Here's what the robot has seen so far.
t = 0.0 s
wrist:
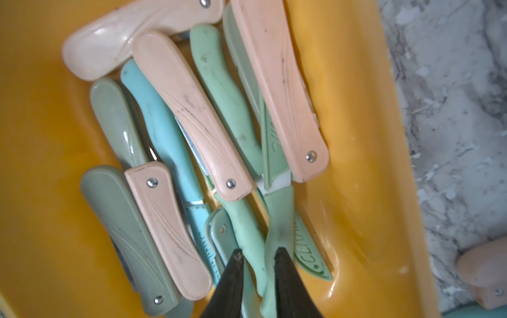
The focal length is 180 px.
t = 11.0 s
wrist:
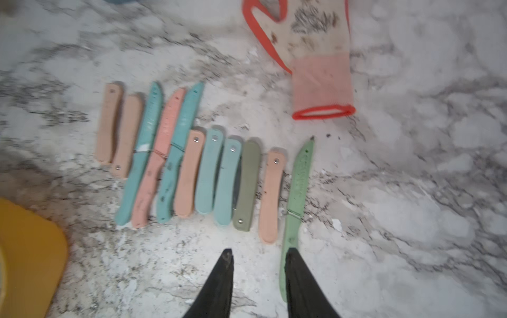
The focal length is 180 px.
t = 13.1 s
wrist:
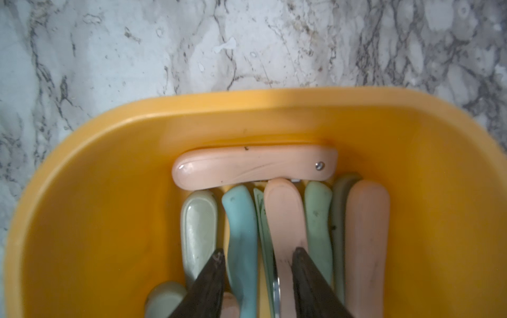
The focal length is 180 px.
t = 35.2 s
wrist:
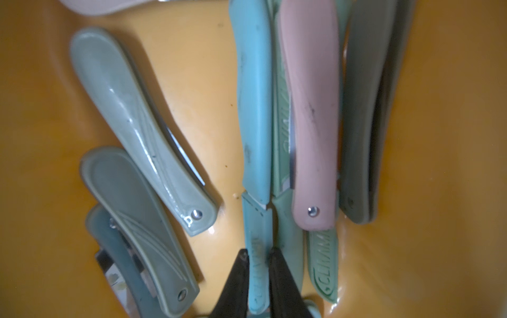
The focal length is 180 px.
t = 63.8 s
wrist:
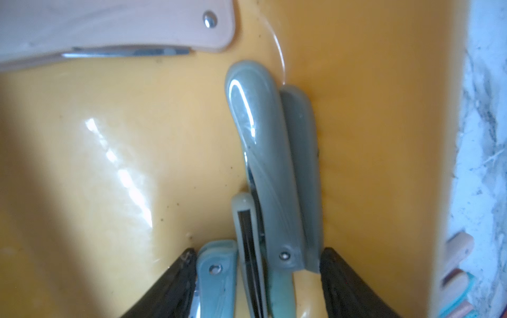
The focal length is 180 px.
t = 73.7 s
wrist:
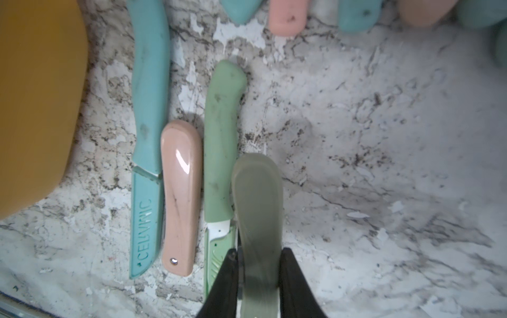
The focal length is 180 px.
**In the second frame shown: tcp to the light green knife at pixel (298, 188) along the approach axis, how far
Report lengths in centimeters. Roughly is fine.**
11

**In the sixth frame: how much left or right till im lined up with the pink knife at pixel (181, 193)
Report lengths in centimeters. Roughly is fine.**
4 left

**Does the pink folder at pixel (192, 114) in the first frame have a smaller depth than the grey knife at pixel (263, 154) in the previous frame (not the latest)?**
No

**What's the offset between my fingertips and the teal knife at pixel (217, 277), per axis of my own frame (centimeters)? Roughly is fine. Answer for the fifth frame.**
2 left, 0 down, 1 back

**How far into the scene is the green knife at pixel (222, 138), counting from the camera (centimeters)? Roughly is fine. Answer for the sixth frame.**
10

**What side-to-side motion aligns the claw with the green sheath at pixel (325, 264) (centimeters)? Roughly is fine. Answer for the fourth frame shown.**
4 right

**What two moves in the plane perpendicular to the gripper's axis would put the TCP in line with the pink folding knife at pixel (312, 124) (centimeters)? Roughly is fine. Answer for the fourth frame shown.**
2 right, 7 up

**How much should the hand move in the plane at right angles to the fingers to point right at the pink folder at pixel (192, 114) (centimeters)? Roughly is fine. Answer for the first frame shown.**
4 left, 6 up

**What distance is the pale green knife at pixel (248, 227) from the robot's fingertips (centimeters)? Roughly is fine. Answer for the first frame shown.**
2

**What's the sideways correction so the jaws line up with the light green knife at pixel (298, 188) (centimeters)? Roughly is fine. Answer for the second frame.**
5 right

